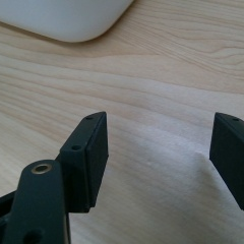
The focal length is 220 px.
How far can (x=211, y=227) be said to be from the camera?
0.099 metres

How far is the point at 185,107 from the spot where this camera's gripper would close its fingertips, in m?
0.032

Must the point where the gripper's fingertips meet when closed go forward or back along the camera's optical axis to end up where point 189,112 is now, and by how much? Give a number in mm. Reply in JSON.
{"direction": "forward", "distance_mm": 18}

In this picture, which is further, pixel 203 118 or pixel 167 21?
pixel 167 21

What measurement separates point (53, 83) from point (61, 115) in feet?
0.089

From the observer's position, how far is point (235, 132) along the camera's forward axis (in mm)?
78

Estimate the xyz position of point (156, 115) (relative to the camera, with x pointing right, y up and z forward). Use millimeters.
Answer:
(21, 4, 131)

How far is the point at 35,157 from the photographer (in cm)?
13.0

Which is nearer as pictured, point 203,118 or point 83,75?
point 203,118

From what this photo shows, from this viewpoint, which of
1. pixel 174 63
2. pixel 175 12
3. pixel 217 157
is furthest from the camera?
pixel 175 12

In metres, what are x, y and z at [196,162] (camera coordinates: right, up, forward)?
(0.040, -0.021, 0.115)

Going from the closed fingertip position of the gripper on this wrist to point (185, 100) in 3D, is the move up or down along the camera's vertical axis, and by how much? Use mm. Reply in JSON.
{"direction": "up", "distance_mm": 20}

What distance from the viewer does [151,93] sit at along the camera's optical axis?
0.139 m

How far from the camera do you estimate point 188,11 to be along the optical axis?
0.557 ft

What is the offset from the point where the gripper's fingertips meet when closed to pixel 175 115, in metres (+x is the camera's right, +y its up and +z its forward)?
(0.013, 0.010, 0.018)

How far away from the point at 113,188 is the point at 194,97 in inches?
2.85

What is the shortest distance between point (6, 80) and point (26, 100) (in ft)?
0.085

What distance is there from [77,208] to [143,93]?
83 mm

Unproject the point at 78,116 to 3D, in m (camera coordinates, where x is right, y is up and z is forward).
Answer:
(-0.026, 0.003, 0.139)

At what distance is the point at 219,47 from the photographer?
14.9 centimetres

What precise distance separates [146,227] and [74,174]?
0.171 feet

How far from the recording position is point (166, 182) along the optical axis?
0.112m

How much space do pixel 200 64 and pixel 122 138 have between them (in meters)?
0.073

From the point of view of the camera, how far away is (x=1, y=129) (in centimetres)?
14.3

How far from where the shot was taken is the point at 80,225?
10.9 cm

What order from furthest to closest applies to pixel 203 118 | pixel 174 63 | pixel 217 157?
pixel 174 63 → pixel 203 118 → pixel 217 157

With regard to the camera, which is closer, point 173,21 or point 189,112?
point 189,112
